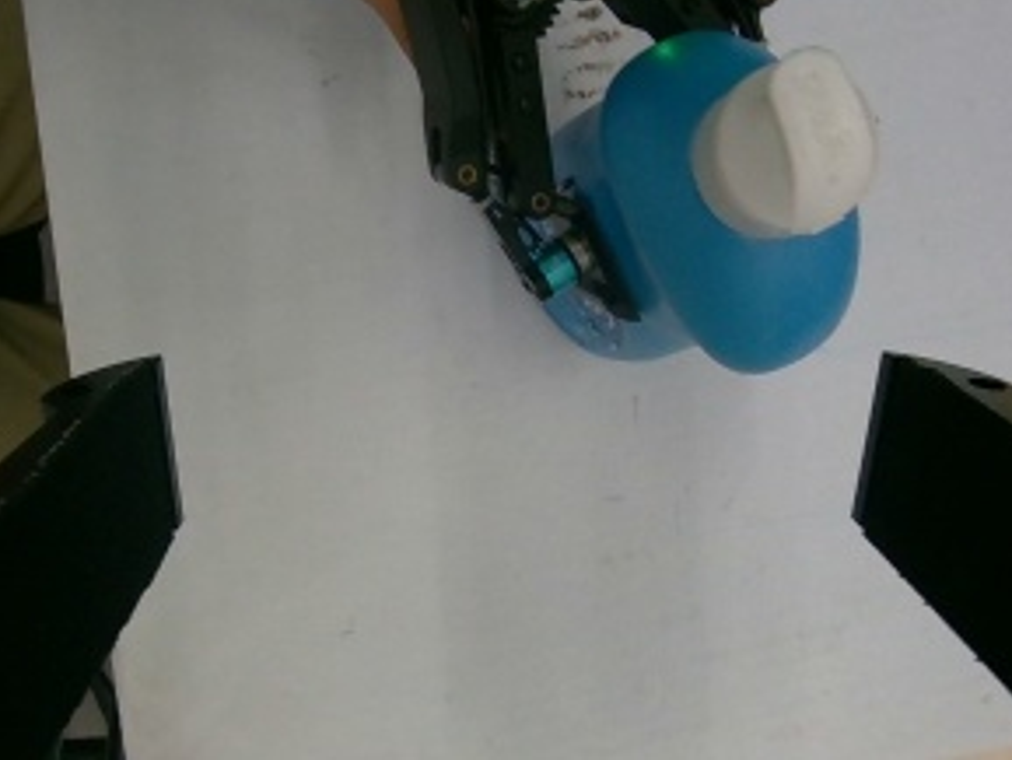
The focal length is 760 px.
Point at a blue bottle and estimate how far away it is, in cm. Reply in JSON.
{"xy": [716, 159], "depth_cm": 15.3}
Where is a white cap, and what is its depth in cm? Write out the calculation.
Pixel: (786, 138)
Endpoints: (747, 77), (822, 227)
Span in pixels = √((822 - 747)² + (227 - 77)²) = 168 px
Physical span ≈ 3.3 cm
Depth = focal length × physical span / span in pixels = 760 × 3.3 / 168 = 14.9 cm
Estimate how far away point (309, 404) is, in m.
0.325
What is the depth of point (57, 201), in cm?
31.8
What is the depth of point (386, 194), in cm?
32.8
